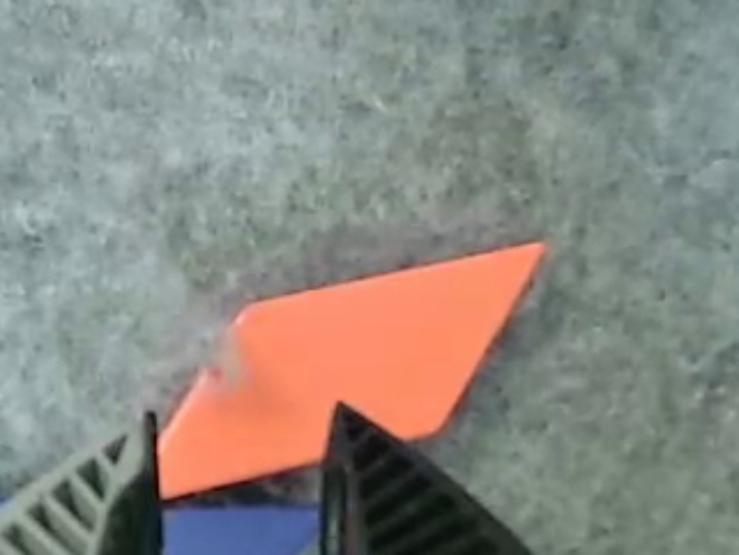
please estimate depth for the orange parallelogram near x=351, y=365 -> About 15.7cm.
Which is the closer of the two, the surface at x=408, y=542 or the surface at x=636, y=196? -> Looks like the surface at x=408, y=542.
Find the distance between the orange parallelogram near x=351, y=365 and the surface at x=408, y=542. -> 5.4cm or so.
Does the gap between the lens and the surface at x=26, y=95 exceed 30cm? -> no
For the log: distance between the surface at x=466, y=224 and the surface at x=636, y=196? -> It comes to 2.9cm.
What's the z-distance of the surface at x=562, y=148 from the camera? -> That's 17.5cm.
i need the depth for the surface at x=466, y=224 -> It's about 17.1cm away.
